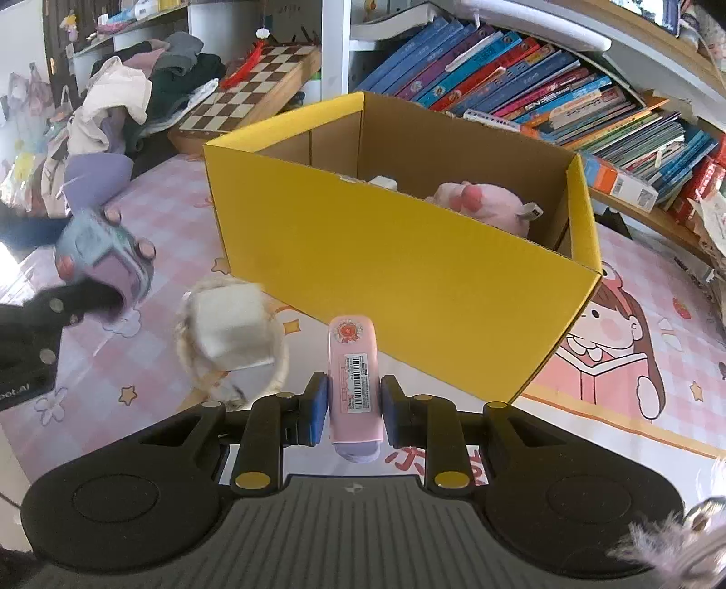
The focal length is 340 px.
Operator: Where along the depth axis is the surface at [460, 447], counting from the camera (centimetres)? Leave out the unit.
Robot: 6.9
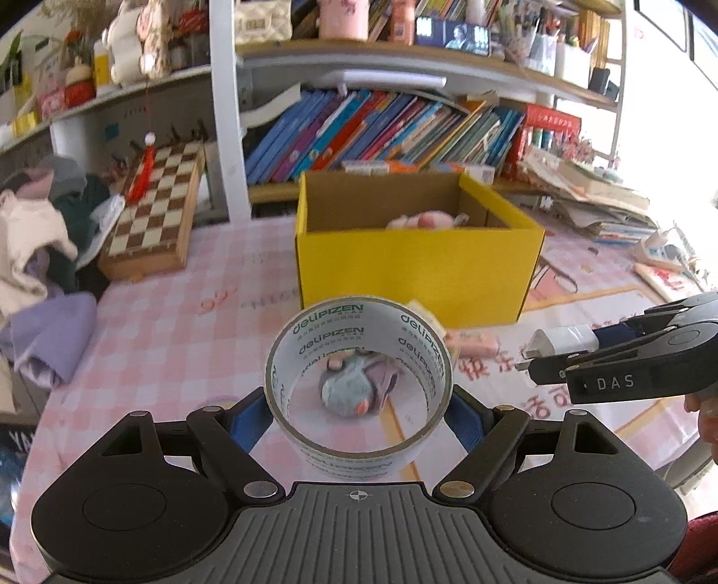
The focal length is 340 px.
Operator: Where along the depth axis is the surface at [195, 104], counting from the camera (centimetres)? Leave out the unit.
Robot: 64.4
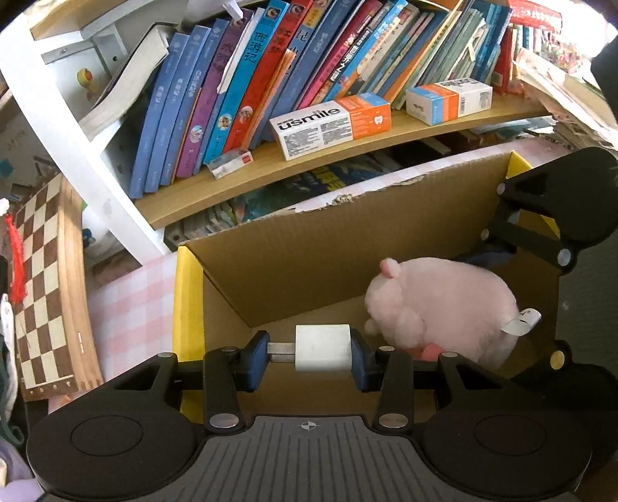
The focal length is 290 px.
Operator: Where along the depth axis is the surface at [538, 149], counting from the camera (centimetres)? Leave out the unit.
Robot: 32.6
